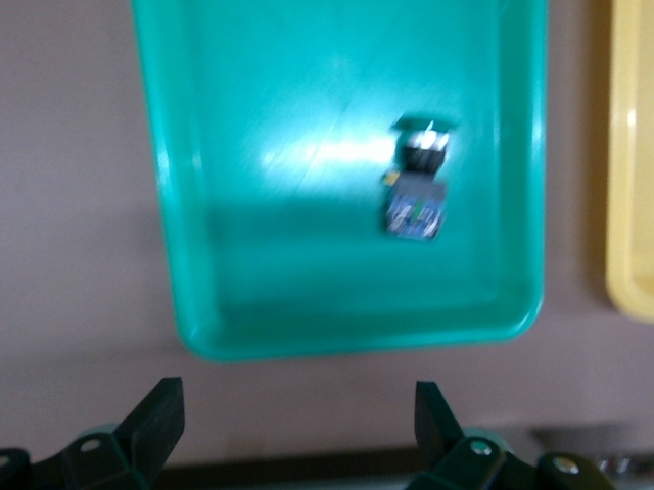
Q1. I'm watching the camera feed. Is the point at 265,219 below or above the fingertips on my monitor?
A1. above

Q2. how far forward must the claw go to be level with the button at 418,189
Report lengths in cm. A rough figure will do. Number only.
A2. 10

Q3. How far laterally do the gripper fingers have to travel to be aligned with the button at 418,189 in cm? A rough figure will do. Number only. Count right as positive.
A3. 7

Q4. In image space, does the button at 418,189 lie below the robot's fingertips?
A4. no

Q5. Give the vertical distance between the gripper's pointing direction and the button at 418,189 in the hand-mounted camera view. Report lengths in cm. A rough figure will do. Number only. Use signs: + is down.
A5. -9

